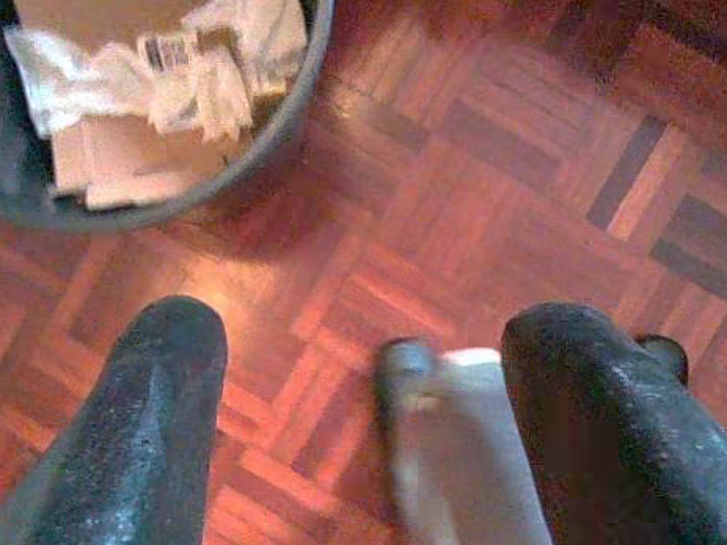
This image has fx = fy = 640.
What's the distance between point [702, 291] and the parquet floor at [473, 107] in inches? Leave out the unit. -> 11.5
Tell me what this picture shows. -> Two dark gripper fingers are seen from above a reddish wooden floor, with a dark round bin of cardboard and packaging at the top left and a blurry pale object with dark ends between and behind the fingers.
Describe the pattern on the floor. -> The floor has a parquet pattern of short reddish-brown wooden strips set in alternating directions.
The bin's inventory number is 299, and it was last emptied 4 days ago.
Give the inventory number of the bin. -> The bin's inventory number is 299.
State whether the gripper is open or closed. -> It is open.
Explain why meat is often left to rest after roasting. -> Resting lets the juices settle back through the meat so that it stays moist when sliced.
